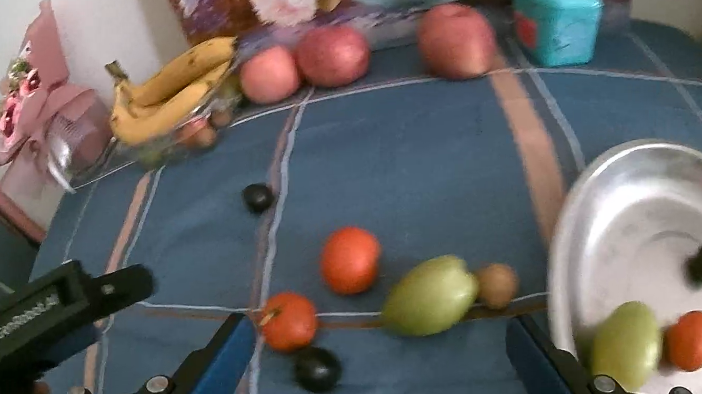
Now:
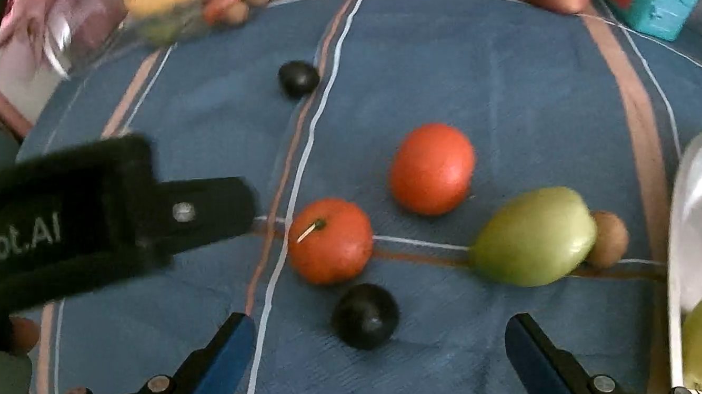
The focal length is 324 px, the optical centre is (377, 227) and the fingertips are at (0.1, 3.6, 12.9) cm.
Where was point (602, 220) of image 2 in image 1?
[483, 273]
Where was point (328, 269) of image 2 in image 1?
[284, 342]
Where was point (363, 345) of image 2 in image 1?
[319, 390]
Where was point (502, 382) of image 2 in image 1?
out of view
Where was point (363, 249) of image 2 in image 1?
[307, 325]
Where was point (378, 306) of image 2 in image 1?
[323, 362]
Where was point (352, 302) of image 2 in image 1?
[302, 361]
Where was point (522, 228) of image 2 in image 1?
[408, 294]
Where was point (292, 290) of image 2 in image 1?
[267, 358]
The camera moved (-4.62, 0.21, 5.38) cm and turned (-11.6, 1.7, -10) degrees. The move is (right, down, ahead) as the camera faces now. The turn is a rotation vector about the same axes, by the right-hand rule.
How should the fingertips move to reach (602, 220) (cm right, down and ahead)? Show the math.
Match in image 1: (483, 273)
Lens distortion: too large to triangulate
Estimated depth ~ 11.6 cm
Right of the camera ~ 9.7 cm
Down from the camera ~ -0.3 cm
From the fingertips = (right, down, depth) - fingertips = (9.7, -0.3, 11.6) - (0.1, 3.6, 12.9) = (9.6, -3.9, -1.3) cm
Would the fingertips close on that exact spot? no
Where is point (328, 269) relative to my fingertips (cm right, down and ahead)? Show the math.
Match in image 1: (284, 342)
Lens distortion: too large to triangulate
Estimated depth ~ 12.6 cm
Right of the camera = (x - centre x) * depth / focal length = (328 - 377) * 12.6 / 324 = -1.9 cm
Down from the camera = (y - centre y) * depth / focal length = (269 - 227) * 12.6 / 324 = 1.6 cm
From the fingertips = (right, down, depth) - fingertips = (-1.9, 1.6, 12.6) - (0.1, 3.6, 12.9) = (-2.0, -2.0, -0.3) cm
Would the fingertips close on that exact spot? no
